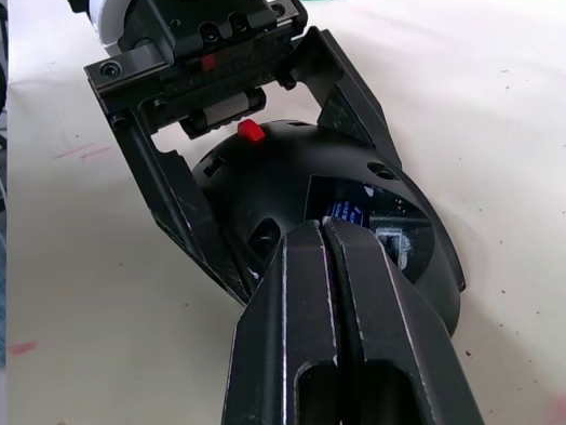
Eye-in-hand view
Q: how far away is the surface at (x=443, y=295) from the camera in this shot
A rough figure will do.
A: 0.11 m
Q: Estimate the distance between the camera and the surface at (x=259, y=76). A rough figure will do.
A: 0.16 m
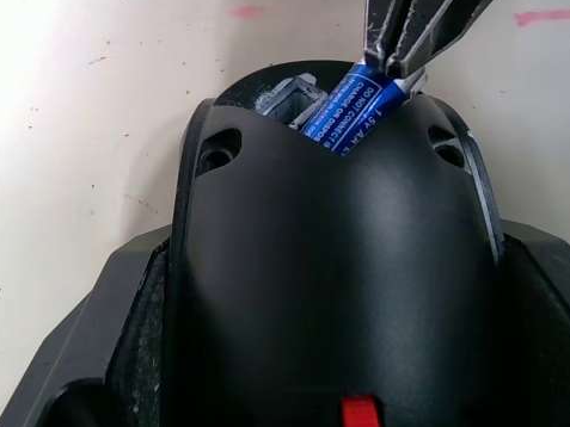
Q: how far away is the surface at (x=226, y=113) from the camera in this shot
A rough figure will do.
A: 0.09 m
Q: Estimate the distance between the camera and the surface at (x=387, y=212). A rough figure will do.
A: 0.08 m
